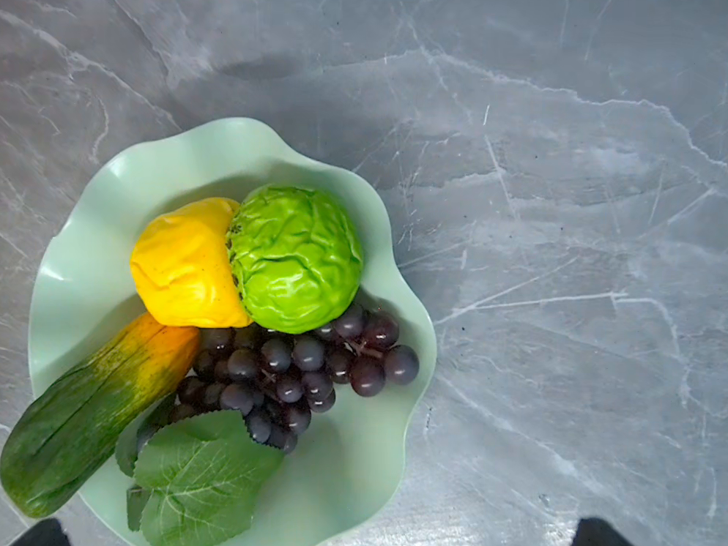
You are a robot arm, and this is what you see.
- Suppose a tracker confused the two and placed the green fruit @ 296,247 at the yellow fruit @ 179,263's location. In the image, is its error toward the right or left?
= left
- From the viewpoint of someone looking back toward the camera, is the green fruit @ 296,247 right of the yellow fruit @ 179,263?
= no
